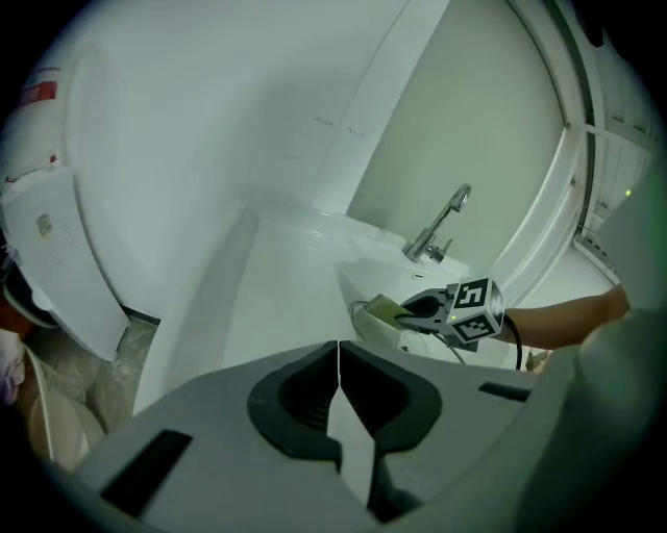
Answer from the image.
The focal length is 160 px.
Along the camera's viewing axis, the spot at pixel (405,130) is 0.40 metres out.
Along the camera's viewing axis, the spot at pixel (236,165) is 0.28 metres out.
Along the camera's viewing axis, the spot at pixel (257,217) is 0.32 metres out.
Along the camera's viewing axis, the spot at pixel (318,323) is 0.19 metres out.
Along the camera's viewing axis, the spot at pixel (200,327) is 0.11 metres out.
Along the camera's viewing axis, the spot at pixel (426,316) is 0.27 metres out.
